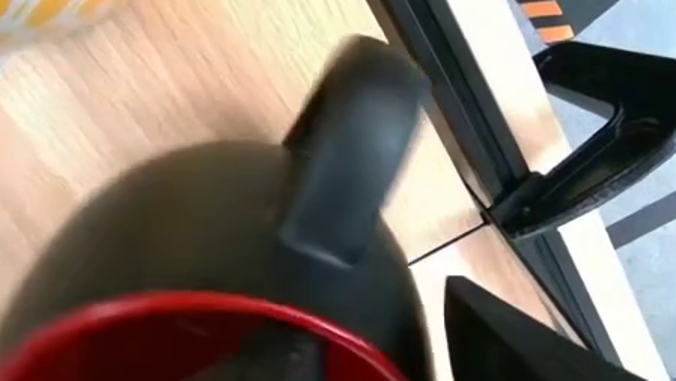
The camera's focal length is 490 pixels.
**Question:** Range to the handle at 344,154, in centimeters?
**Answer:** about 9.0 centimeters

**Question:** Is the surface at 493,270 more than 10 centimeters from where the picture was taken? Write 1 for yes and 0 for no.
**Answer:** 1

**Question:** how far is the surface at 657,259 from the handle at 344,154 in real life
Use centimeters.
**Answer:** about 133.5 centimeters

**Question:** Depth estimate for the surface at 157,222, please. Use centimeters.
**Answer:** about 9.5 centimeters

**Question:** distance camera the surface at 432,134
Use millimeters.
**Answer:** about 178 millimeters

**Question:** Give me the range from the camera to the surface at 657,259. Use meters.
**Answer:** about 1.163 meters

